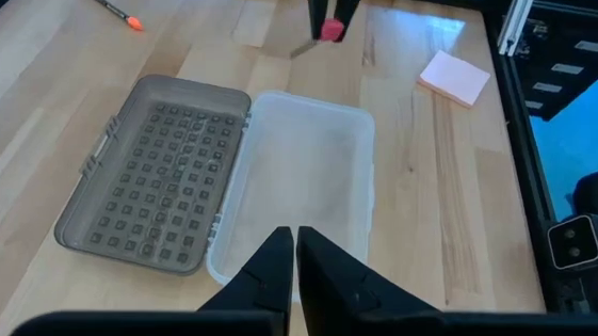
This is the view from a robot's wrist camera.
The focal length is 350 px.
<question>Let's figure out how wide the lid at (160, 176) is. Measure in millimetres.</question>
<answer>Something like 136mm.</answer>
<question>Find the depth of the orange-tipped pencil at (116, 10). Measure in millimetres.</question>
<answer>That's 503mm.</answer>
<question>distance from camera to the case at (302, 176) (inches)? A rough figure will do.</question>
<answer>Approximately 15in.</answer>
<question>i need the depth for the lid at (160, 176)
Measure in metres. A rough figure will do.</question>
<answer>Approximately 0.36m.</answer>
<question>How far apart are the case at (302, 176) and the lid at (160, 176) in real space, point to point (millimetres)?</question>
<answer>Around 150mm, point to point.</answer>
